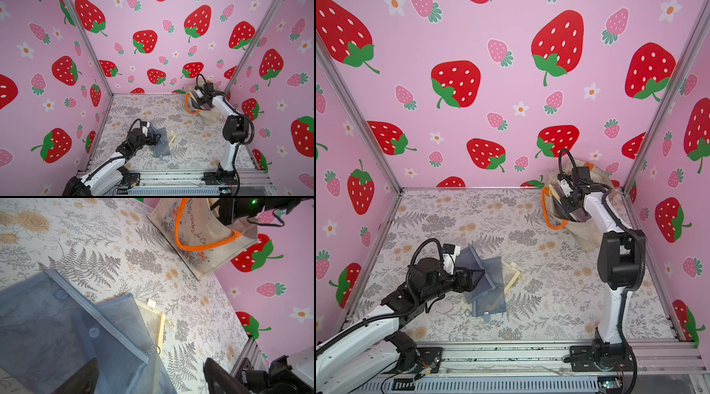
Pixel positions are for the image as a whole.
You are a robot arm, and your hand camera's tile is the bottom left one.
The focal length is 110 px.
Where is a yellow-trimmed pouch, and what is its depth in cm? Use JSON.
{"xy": [153, 323], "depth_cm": 26.3}
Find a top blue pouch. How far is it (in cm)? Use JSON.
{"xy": [43, 316], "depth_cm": 16.2}
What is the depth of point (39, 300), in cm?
16.7
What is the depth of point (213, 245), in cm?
32.2
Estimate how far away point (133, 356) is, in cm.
20.9
